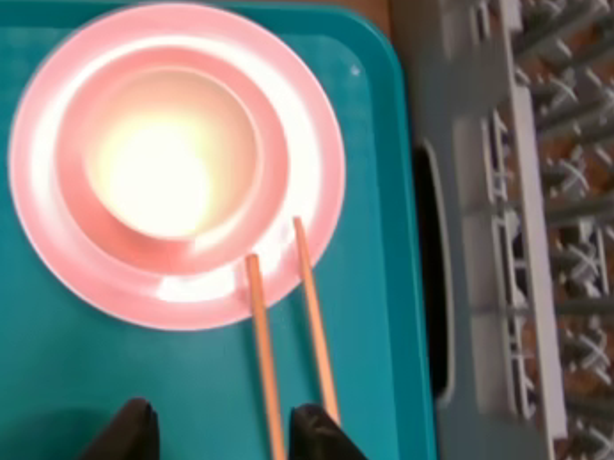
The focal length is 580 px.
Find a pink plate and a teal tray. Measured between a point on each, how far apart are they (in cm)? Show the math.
Pink plate: pixel (181, 293), depth ≈ 31.5 cm
Teal tray: pixel (4, 366), depth ≈ 31.2 cm
Offset across the image ≈ 10.4 cm
Depth offset = 31.5 − 31.2 = 0.3 cm
Straight-line distance = √(offset across the image² + depth offset²) = √(10.4² + 0.3²) = 10.4 cm
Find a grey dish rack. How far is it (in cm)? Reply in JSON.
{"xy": [591, 23], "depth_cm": 37.8}
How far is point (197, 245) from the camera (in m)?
0.291
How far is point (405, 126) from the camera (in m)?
0.353
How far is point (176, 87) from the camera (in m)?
0.265
